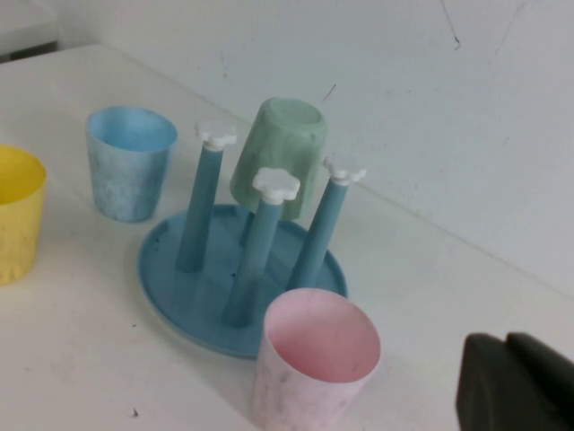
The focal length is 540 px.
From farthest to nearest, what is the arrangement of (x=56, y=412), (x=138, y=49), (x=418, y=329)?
(x=138, y=49) > (x=418, y=329) > (x=56, y=412)

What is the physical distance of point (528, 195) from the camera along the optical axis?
0.57 metres

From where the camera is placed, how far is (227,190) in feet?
1.93

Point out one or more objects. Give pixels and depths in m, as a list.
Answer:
- stand (180, 287): 0.461 m

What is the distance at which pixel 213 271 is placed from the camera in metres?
0.49

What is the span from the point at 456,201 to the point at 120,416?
423 mm

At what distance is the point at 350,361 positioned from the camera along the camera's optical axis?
1.221ft

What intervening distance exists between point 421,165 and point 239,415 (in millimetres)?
361

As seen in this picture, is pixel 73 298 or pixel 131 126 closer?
pixel 73 298

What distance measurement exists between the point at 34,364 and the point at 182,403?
104mm

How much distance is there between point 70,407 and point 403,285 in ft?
1.05

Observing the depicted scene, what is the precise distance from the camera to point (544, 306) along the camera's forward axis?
1.881ft

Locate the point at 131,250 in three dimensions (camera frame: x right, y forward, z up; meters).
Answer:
(-0.136, 0.482, -0.021)

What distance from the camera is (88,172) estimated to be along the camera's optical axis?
549mm

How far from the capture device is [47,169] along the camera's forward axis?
537 millimetres

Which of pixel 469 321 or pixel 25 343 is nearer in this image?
pixel 25 343

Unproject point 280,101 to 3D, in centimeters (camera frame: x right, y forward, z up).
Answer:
(-0.4, 44.7, 10.3)

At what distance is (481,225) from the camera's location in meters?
0.61
